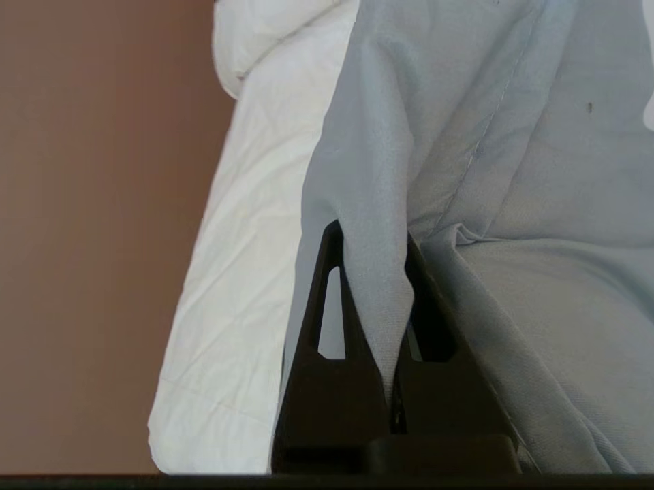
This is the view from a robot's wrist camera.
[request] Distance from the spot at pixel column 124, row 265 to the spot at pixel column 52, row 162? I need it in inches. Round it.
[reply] 16
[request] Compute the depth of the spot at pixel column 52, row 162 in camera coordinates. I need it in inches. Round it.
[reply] 55
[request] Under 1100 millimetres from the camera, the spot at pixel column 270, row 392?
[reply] Yes
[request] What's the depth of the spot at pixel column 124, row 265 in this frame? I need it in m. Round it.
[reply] 1.54
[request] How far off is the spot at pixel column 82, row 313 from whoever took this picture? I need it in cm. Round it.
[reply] 143
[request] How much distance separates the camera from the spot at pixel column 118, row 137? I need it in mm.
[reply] 1566
